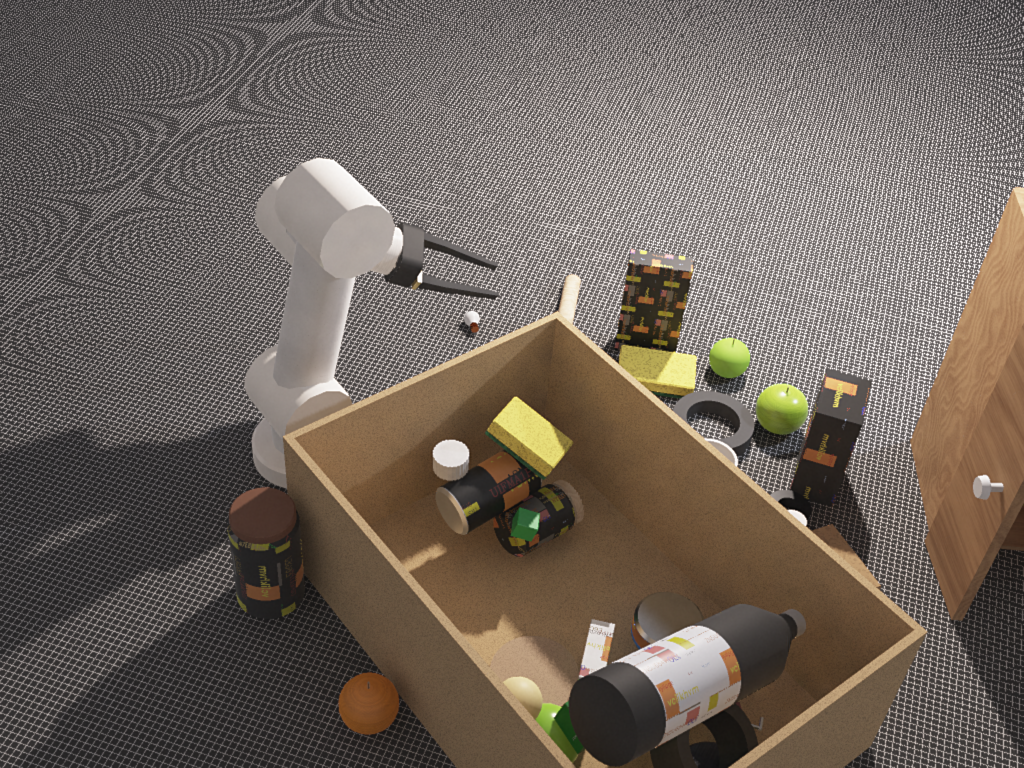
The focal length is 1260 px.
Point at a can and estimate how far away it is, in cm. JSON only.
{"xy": [485, 492], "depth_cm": 151.6}
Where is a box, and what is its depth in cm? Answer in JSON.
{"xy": [830, 437], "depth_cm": 161.2}
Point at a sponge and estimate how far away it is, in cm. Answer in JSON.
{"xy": [660, 370], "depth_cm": 182.8}
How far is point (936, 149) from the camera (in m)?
2.370
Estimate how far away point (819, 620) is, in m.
1.399
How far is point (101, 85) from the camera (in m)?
2.338
